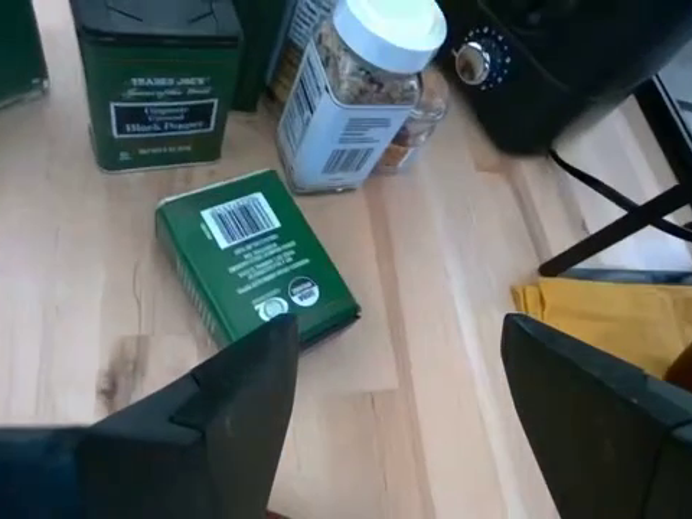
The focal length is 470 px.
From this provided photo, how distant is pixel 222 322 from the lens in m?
0.183

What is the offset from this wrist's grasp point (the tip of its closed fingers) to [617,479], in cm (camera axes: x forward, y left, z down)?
(-4.2, -2.6, 1.4)

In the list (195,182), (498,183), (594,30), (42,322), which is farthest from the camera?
(498,183)

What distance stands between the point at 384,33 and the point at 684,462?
0.161 m

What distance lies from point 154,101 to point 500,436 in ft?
0.738

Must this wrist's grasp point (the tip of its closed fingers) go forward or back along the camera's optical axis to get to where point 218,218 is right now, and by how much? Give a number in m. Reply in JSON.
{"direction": "forward", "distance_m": 0.089}

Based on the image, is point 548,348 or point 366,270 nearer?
point 548,348

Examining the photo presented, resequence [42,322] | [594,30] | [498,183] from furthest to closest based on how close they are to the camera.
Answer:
[498,183]
[594,30]
[42,322]

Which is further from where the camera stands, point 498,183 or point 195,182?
point 498,183

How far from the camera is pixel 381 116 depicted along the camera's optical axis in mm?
208

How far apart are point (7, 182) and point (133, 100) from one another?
0.233 ft

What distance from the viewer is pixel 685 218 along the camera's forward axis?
391 mm

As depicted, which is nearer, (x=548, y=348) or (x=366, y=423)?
(x=548, y=348)

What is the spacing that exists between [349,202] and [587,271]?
17.2 cm

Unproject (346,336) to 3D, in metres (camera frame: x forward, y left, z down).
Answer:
(0.231, 0.000, 0.038)

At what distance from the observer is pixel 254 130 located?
10.51 inches

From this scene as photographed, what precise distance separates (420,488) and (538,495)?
0.066 metres

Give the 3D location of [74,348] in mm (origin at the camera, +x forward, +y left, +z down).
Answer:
(187, 107, 35)

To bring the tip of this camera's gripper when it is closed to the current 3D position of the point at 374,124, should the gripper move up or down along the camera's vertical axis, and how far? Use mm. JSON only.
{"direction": "up", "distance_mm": 79}

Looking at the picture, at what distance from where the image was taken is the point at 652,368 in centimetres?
28.6

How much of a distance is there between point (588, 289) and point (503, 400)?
0.101 meters

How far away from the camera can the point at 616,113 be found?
424 mm

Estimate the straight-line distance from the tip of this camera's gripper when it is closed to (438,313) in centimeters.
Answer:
15.2

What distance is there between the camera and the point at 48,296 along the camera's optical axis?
192 mm

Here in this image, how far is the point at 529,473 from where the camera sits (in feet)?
0.764

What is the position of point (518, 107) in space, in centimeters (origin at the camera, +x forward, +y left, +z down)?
(31.0, -11.6, -10.2)

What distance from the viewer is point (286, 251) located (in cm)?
20.2
